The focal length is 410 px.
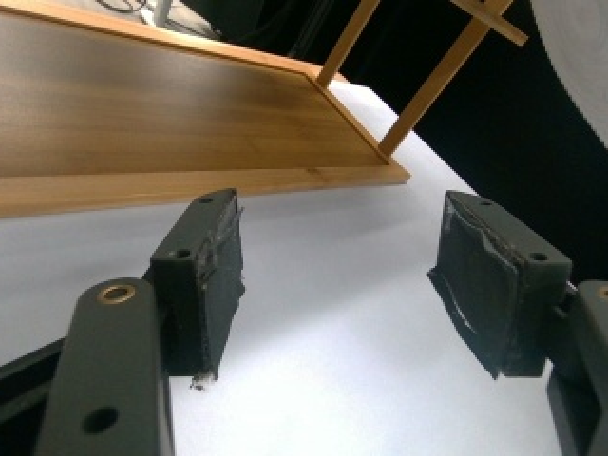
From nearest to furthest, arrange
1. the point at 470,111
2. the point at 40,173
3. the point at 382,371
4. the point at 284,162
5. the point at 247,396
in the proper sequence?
1. the point at 247,396
2. the point at 40,173
3. the point at 382,371
4. the point at 284,162
5. the point at 470,111

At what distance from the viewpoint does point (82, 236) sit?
227 mm

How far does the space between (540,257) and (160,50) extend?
417 mm

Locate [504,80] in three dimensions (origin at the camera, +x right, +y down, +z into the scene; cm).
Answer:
(57.7, -42.3, 116.4)

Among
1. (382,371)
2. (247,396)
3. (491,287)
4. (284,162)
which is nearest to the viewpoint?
(491,287)

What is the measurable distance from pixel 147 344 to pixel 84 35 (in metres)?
0.382

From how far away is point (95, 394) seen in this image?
0.176ft

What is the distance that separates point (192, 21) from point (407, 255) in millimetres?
2190

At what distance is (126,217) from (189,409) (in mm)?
120

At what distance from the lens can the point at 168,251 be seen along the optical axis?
0.257ft

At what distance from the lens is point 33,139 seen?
0.249 metres

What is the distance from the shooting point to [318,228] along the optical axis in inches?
13.42

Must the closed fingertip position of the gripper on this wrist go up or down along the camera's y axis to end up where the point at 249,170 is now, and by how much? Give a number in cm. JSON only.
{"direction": "up", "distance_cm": 4.3}

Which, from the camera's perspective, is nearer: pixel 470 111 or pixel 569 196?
pixel 569 196

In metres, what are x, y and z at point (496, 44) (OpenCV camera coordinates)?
(0.554, -0.527, 1.162)

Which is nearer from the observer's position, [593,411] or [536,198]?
[593,411]

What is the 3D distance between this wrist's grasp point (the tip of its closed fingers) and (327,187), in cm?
28.3

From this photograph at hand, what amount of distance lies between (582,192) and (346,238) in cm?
103.2

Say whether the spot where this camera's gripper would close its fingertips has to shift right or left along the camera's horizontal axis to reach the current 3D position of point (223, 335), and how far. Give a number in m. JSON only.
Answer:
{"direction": "left", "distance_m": 0.026}

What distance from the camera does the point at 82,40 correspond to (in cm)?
34.8

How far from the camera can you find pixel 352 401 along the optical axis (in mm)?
241

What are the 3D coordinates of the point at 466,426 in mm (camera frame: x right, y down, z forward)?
(109, 133, 272)

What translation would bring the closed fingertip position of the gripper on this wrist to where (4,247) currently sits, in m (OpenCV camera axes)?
(-0.152, 0.014, 0.094)

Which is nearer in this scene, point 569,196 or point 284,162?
point 284,162

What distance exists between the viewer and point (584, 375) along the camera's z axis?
68 mm

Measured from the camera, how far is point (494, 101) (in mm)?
1188

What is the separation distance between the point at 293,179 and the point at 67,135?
168mm
